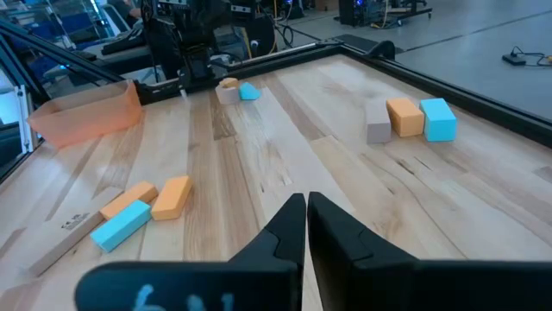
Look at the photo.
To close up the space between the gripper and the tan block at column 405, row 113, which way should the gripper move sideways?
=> right
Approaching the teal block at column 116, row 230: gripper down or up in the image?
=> down
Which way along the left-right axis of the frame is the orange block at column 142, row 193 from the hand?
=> left
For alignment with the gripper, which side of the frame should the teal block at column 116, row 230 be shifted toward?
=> right
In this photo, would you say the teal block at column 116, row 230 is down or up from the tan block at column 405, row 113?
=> down
